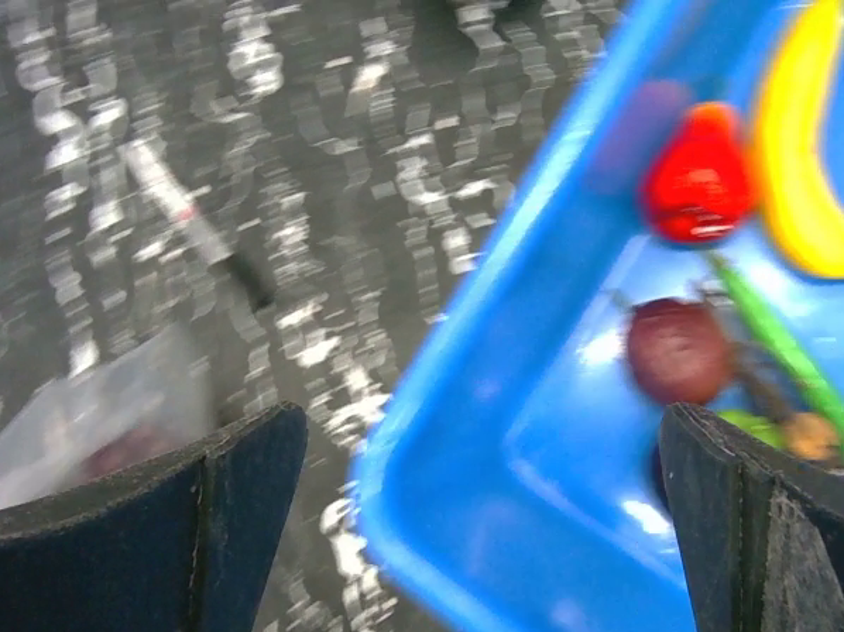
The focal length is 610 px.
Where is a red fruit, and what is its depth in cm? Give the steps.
Location: (678, 346)
Edge pixels: (627, 351), (730, 351)
Size in pixels = 730 − 627 = 103 px
True size ≈ 5.1 cm
Depth = focal length × true size / size in pixels = 610 × 5.1 / 103 = 30.2 cm
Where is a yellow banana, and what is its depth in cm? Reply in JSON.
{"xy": [819, 240], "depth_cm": 31.7}
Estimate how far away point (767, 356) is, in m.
0.328
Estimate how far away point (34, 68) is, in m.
0.468
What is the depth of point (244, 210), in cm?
42.5
